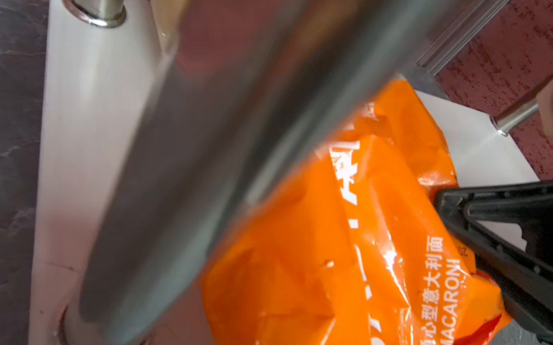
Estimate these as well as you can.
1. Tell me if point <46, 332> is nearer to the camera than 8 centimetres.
no
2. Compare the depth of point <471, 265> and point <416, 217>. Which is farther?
point <471, 265>
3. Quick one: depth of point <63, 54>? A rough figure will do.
about 17 centimetres
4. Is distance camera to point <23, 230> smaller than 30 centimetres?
yes
